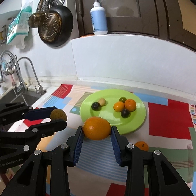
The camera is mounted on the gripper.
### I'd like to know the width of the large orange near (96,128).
3.4 cm.

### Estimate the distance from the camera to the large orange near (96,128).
10.2 cm.

